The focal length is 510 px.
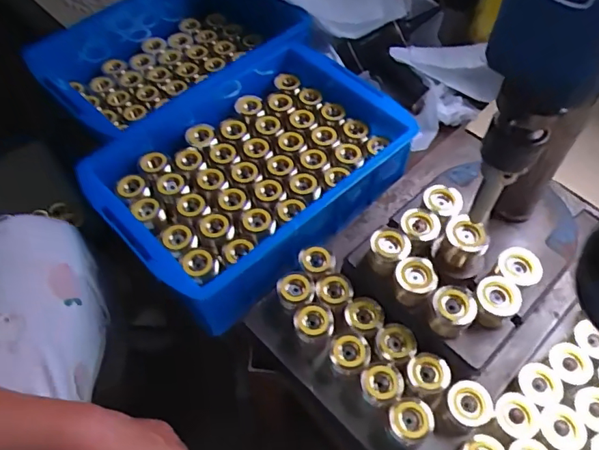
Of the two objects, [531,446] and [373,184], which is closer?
[531,446]

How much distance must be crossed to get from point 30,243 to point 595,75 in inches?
19.26

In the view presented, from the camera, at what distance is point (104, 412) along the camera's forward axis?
46.1cm

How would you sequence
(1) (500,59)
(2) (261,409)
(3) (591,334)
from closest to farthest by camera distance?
(1) (500,59) < (3) (591,334) < (2) (261,409)

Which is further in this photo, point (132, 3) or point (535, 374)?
point (132, 3)

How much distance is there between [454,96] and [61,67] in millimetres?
558

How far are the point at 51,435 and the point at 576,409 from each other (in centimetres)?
48.2

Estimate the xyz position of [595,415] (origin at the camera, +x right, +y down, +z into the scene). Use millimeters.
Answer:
(288, 185, 491)

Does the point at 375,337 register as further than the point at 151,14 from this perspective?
No

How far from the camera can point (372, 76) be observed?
2.492 feet

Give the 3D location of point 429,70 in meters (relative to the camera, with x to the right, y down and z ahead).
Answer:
(0.187, -0.222, 0.725)

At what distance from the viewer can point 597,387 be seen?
50.4 cm

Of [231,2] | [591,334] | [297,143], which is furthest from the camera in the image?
[231,2]

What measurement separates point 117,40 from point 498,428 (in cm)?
74.2

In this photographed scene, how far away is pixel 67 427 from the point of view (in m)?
0.428

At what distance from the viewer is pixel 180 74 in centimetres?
75.5

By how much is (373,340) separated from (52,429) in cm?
30.2

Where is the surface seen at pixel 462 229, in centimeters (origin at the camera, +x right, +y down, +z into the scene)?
(15.7, 0.4, 48.7)

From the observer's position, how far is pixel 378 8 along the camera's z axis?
2.479 feet

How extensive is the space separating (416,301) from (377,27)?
443mm

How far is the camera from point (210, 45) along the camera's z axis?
2.578 ft

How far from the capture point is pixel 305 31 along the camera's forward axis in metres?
0.711

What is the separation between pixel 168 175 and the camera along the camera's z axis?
1.971 ft
